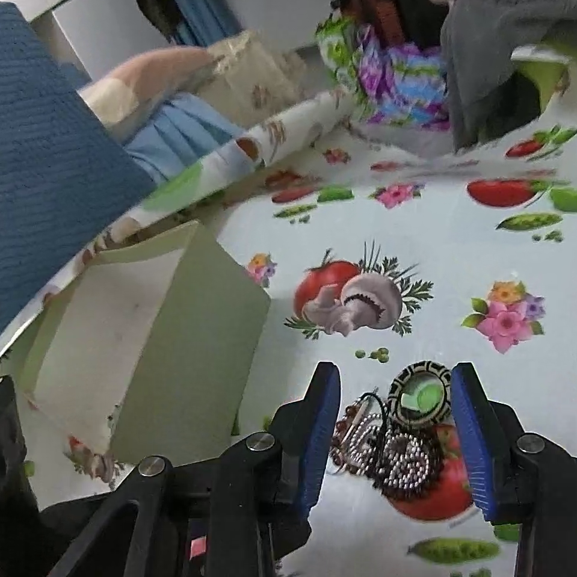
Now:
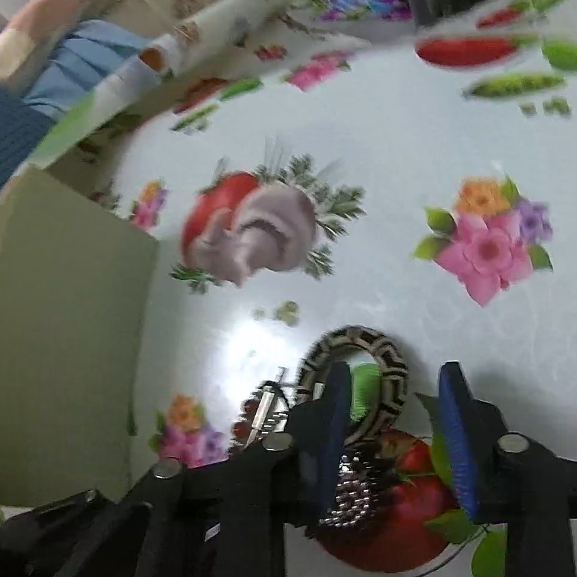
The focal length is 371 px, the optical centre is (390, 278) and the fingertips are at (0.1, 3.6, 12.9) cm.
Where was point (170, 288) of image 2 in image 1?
[286, 333]
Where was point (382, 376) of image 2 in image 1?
[444, 389]
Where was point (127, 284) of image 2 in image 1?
[249, 325]
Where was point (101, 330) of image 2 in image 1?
[229, 353]
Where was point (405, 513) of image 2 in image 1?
[451, 478]
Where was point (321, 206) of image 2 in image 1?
[404, 290]
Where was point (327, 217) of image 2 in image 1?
[407, 298]
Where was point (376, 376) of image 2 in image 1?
[441, 389]
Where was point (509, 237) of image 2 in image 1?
[519, 316]
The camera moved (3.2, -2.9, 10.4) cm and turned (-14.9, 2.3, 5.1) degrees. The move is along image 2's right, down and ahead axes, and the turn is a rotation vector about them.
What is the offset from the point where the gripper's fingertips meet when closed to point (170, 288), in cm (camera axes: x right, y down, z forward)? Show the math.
In image 1: (286, 333)
Lens distortion: too large to triangulate
Depth ≈ 19.3 cm
Right of the camera ≈ -13.1 cm
Down from the camera ≈ 0.6 cm
Offset = (right, down, depth) - fingertips = (-13.1, 0.6, 19.3) - (0.1, 3.6, 12.9) = (-13.2, -3.0, 6.4) cm
Between the fingers? no
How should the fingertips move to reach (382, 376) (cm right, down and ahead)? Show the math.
In image 1: (444, 389)
Lens distortion: small
Corrected for the turn = (444, 389) rotated by (14.9, -2.3, -5.1) degrees = (432, 285)
Disparity in y = 285 - 376 = -91 px
Pixels from centre = 285 - 278 = 7 px
Depth = (focal length * move down - pixels from centre * move ahead) / disparity = (371 * (-2.9) - 7 * 10.4) / (-91) = (-1075.9 - 72.8) / (-91) = -1148.7 / (-91) = 12.6 cm
Right of the camera = (x - centre x) * depth / focal length = (382 - 390) * 12.6 / 371 = -0.3 cm
Down from the camera = (y - centre y) * depth / focal length = (376 - 278) * 12.6 / 371 = 3.3 cm
Offset = (right, down, depth) - fingertips = (-0.3, 3.3, 12.6) - (0.1, 3.6, 12.9) = (-0.4, -0.3, -0.3) cm
Between the fingers? yes
